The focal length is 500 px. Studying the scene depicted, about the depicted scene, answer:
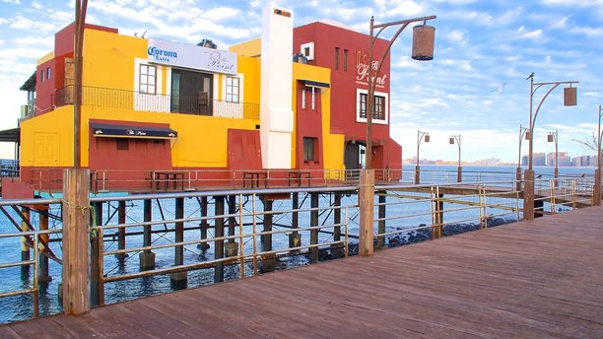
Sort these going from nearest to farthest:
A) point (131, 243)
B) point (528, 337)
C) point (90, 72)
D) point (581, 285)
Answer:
1. point (528, 337)
2. point (581, 285)
3. point (90, 72)
4. point (131, 243)

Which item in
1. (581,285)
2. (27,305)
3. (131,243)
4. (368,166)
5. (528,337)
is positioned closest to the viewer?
(528,337)

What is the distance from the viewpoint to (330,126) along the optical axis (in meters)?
31.1

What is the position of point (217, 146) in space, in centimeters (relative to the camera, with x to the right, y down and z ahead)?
(-426, -123, 2603)

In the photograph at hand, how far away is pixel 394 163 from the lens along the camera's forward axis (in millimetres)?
34178

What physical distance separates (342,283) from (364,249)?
1.90 metres

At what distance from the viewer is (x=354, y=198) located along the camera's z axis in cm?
4516

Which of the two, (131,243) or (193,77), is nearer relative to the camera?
(193,77)

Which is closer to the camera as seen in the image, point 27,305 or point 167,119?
point 27,305

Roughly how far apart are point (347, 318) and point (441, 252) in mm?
4112

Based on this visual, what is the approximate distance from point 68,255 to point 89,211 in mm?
451

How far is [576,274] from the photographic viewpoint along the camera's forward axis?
688 centimetres

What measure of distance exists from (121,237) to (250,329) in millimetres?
13831

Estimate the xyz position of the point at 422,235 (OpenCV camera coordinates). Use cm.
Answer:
(759, 407, 3141)

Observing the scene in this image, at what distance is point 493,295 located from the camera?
18.7ft

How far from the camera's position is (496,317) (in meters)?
4.85

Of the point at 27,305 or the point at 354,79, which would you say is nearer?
the point at 27,305

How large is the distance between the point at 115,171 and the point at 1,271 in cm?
715

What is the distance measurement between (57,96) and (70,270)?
22.2 metres

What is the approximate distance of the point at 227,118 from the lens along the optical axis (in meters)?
26.2

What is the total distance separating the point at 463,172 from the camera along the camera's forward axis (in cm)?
3997

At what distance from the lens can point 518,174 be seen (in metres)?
25.3

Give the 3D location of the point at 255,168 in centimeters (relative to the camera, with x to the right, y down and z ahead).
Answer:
(-234, -12, 2652)
